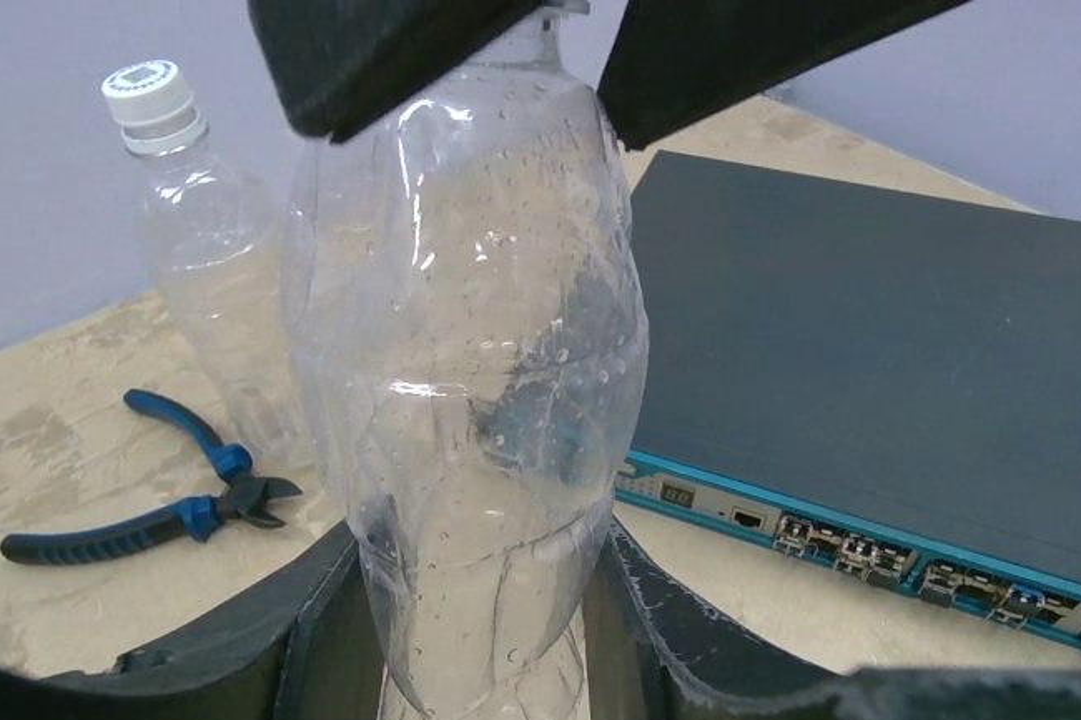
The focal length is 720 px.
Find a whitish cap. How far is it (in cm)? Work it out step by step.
Pixel: (152, 98)
Edges: (135, 64), (173, 153)
Size in the image = sqrt((173 - 135)**2 + (153 - 64)**2) = 97 px
Real size ~ 3.5 cm
Distance from the camera = focal length * real size / size in the image = 720 * 3.5 / 97 = 26.0 cm
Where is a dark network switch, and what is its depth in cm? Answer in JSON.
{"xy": [943, 368], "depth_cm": 38.2}
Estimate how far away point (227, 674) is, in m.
0.067
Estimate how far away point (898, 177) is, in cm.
59.2
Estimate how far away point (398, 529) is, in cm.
9.9
